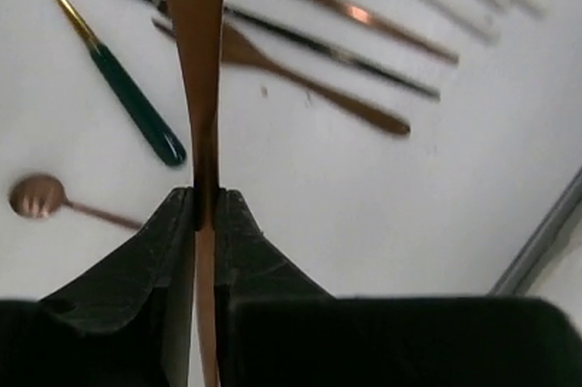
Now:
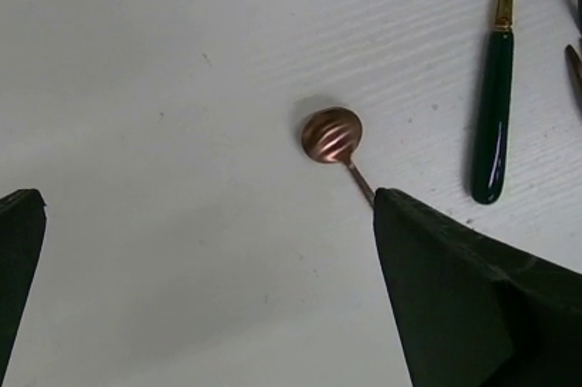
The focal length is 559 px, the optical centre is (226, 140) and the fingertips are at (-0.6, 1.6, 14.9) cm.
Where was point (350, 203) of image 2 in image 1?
[95, 228]
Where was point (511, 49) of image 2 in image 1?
[108, 52]
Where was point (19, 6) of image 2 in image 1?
out of view
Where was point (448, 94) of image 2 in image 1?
[98, 108]
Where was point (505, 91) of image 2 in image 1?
[131, 83]
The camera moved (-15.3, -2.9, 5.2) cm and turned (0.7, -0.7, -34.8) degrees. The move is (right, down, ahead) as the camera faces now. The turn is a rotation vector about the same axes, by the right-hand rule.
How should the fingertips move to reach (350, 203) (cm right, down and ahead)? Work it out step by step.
Same point in image 1: (95, 228)
Lens distortion: small
Without the rotation = (95, 228) rotated by (-0.7, 0.7, 34.8) degrees = (73, 146)
Disparity in x = 73 - 350 = -277 px
Pixels from centre = 73 - 226 = -153 px
Depth = (focal length * move right - pixels from centre * move ahead) / disparity = (559 * (-15.3) - (-153) * 5.2) / (-277) = (-8552.7 - (-795.6)) / (-277) = -7757.1 / (-277) = 28.0 cm
Right of the camera = (x - centre x) * depth / focal length = (350 - 226) * 28.0 / 559 = 6.2 cm
Down from the camera = (y - centre y) * depth / focal length = (203 - 140) * 28.0 / 559 = 3.2 cm
From the fingertips = (right, down, depth) - fingertips = (6.2, 3.2, 28.0) - (-0.6, 1.6, 14.9) = (6.8, 1.6, 13.1) cm
Between the fingers? no
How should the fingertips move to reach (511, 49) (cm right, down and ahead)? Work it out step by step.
Same point in image 1: (108, 52)
Lens distortion: small
Without the rotation = (108, 52) rotated by (-0.7, 0.7, 34.8) degrees = (184, 9)
Disparity in x = 184 - 511 = -327 px
Pixels from centre = 184 - 226 = -42 px
Depth = (focal length * move right - pixels from centre * move ahead) / disparity = (559 * (-15.3) - (-42) * 5.2) / (-327) = (-8552.7 - (-218.4)) / (-327) = -8334.3 / (-327) = 25.5 cm
Right of the camera ≈ 13.2 cm
Down from the camera ≈ -4.2 cm
From the fingertips = (right, down, depth) - fingertips = (13.2, -4.2, 25.5) - (-0.6, 1.6, 14.9) = (13.8, -5.8, 10.6) cm
Between the fingers? no
